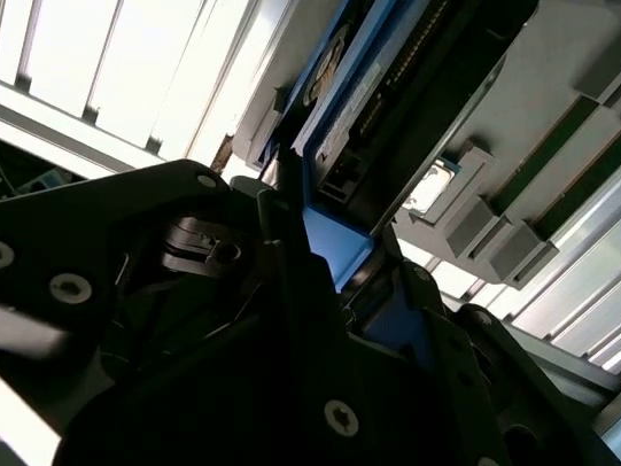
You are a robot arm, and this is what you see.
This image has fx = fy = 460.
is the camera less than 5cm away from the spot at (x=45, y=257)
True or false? false
